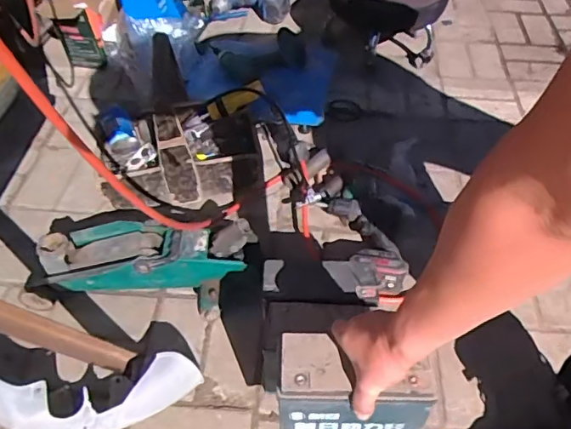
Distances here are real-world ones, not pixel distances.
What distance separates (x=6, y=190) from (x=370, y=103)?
2.912 feet

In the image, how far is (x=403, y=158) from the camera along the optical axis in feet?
3.870

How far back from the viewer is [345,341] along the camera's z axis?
1.837 feet

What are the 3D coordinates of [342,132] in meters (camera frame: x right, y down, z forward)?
(0.140, -0.200, 1.258)

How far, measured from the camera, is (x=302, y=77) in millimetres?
1337

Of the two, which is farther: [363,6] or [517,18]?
[517,18]

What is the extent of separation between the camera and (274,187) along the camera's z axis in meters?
1.135

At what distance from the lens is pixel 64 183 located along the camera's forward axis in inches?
44.97

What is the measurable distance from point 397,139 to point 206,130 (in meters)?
0.458

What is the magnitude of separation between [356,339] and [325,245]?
50.5 centimetres

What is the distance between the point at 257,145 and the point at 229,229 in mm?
369

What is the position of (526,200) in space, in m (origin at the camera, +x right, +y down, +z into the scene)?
(0.155, -0.009, 0.332)

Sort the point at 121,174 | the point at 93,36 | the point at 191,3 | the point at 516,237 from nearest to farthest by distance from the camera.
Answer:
the point at 516,237 → the point at 121,174 → the point at 93,36 → the point at 191,3

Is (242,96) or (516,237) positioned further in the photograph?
(242,96)

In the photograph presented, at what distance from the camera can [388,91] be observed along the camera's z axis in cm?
137.7

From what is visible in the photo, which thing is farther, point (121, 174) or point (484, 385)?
point (121, 174)

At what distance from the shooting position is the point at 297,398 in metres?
0.574

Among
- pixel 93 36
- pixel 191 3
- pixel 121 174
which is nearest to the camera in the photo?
pixel 121 174

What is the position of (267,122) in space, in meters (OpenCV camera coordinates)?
(-0.043, -0.216, 1.217)

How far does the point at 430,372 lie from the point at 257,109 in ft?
2.441

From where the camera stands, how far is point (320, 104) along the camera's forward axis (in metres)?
1.305

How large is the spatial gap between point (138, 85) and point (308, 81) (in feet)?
1.446

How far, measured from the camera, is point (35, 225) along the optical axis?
1.088 m
